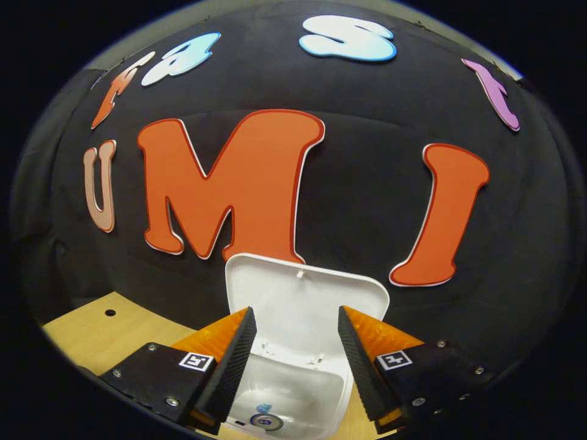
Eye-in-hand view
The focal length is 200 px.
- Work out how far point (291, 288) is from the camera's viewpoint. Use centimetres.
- 18.0 centimetres
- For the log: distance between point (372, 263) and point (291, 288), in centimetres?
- 16.2 centimetres
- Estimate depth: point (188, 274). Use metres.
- 0.343 metres
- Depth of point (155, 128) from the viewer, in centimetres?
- 25.0 centimetres
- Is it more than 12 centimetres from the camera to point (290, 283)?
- yes
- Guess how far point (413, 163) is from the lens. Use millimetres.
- 231 millimetres
